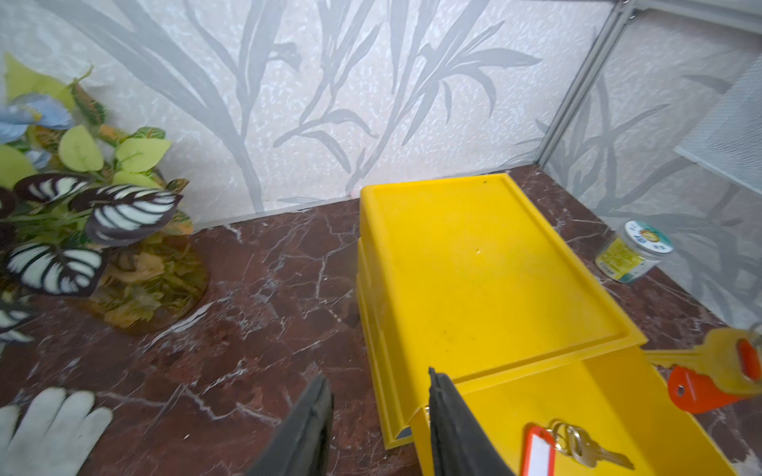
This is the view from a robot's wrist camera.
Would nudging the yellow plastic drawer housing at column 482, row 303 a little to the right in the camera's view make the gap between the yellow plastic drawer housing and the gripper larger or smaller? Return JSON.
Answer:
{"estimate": "larger"}
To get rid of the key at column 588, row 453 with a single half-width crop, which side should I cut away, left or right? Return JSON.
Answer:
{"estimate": "right"}
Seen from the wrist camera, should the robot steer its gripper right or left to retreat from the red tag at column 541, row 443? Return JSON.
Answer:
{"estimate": "left"}
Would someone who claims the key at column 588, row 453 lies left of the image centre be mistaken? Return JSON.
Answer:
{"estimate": "yes"}
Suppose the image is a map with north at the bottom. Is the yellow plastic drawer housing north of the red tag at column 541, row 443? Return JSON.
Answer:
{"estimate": "no"}
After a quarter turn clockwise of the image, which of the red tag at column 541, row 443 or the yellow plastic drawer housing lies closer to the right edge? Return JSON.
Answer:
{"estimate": "the yellow plastic drawer housing"}
